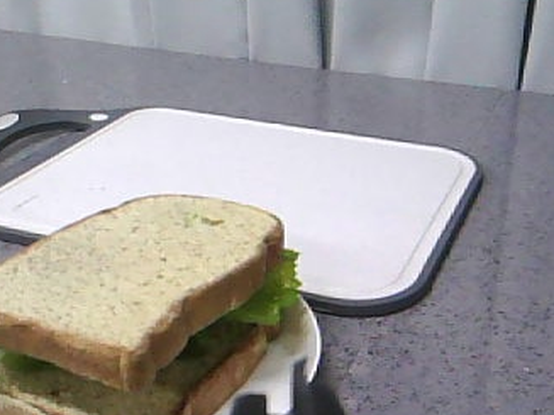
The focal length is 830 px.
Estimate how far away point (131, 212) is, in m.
0.43
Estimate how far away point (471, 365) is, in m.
0.41
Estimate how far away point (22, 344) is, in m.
0.34
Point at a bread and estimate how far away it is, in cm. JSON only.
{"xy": [104, 300], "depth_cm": 34.6}
